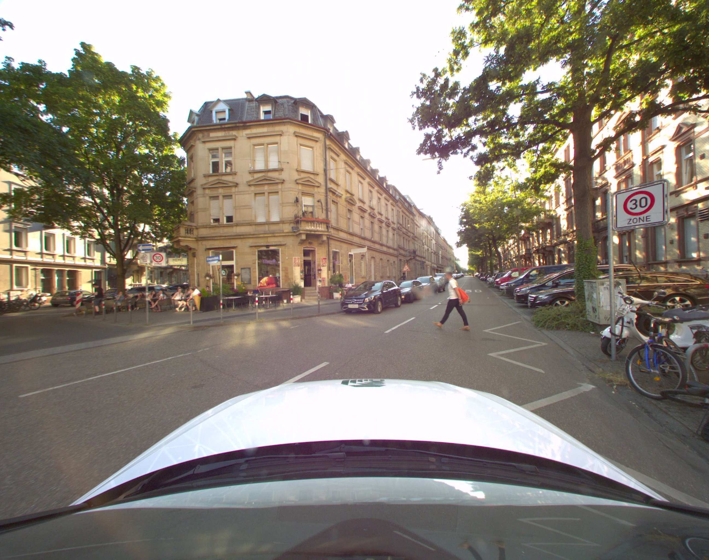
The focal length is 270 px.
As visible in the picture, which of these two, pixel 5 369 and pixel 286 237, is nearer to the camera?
pixel 5 369

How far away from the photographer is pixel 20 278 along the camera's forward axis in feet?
77.0

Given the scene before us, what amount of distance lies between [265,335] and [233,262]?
12656mm

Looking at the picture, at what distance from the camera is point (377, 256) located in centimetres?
3017

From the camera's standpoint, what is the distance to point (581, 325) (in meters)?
6.83

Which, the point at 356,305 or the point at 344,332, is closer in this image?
the point at 344,332

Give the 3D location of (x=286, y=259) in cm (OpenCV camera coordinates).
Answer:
(-504, -127, 1838)

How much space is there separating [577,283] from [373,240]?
2256cm

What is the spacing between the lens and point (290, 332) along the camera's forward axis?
8.30 meters

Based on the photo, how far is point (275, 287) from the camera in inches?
728

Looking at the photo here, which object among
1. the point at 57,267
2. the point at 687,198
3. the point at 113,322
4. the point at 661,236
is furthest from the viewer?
the point at 57,267

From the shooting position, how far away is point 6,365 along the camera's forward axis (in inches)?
236

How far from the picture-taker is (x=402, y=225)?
40.6 meters

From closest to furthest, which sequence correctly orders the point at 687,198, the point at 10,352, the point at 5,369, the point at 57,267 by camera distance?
the point at 5,369 → the point at 10,352 → the point at 687,198 → the point at 57,267

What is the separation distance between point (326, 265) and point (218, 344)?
41.9 feet

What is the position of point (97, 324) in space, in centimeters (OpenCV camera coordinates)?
(-1139, 200, 1153)

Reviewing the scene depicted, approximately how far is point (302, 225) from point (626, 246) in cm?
2295

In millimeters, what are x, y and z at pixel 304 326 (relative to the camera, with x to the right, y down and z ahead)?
(-1924, 1674, 9310)

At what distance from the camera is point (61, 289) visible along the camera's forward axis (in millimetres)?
26844

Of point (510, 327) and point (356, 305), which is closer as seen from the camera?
point (510, 327)

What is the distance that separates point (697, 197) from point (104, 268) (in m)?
51.3

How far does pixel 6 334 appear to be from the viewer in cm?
958

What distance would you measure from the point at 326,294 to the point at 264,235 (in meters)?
5.95
